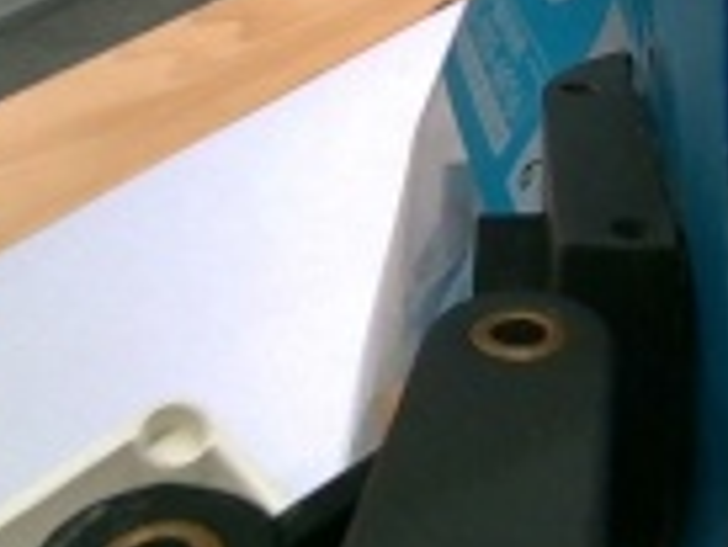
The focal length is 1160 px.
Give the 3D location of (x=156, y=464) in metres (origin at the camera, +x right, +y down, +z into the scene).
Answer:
(-0.050, 0.046, 0.304)

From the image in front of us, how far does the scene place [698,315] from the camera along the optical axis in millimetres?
80

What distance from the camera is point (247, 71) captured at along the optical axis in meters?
0.514

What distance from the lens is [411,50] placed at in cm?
50.9

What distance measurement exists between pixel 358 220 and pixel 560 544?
396mm

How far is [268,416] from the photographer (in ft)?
1.321

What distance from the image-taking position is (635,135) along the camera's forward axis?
95mm

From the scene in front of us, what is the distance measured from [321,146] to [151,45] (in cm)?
10.1

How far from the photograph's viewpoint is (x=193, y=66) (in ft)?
1.676

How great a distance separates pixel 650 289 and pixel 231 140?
39.5 cm

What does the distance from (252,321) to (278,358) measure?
17 millimetres

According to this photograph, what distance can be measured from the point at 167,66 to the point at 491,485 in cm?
46.6

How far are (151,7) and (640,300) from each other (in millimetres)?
1428

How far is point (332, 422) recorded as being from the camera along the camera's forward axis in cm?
40.4

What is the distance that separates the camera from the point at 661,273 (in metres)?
0.080

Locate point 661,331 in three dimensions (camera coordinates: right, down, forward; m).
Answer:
(0.021, 0.004, 0.081)

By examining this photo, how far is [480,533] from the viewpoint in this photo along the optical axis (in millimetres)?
60

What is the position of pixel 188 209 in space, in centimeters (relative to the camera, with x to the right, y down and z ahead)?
(-6.3, -2.5, 44.4)
